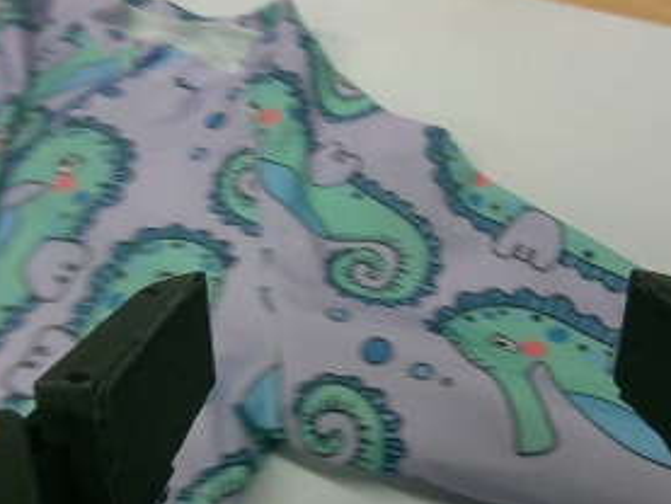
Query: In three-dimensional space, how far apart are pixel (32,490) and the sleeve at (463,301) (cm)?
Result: 13.8 cm.
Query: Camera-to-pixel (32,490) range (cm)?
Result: 5.4 cm.
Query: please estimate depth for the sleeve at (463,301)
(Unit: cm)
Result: 17.0 cm.
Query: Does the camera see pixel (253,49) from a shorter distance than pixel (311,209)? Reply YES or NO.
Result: NO.
